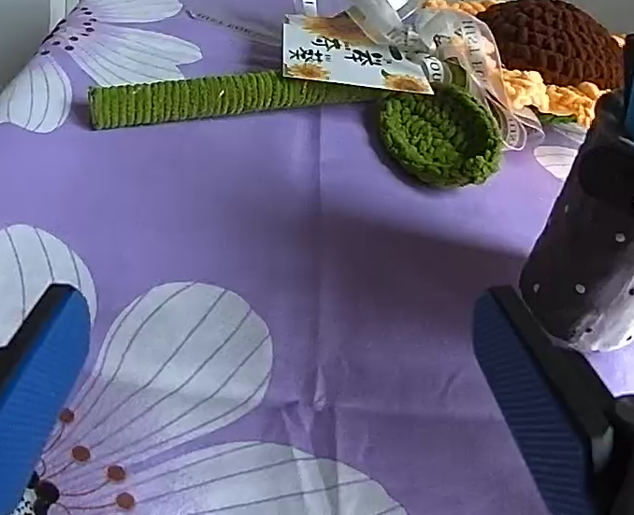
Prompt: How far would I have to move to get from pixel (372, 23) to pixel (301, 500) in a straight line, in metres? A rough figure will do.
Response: 0.29 metres.

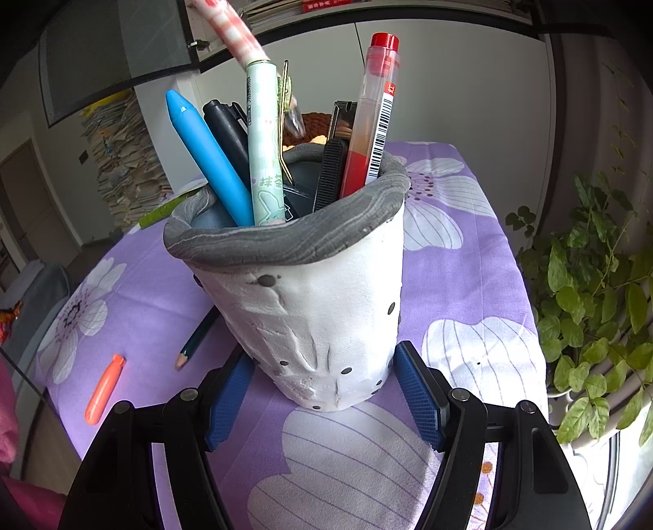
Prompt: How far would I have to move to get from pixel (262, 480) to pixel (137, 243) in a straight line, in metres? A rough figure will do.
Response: 0.39 metres.

